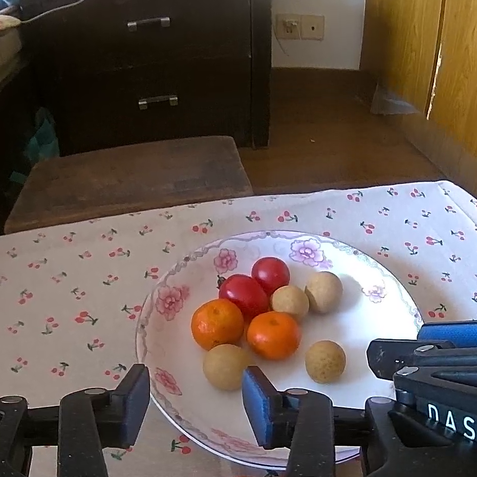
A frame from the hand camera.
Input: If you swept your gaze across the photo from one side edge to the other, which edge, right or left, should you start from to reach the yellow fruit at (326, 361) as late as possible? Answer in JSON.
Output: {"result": "left"}
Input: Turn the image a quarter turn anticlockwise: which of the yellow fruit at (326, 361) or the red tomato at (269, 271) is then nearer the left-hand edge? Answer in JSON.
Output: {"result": "the red tomato"}
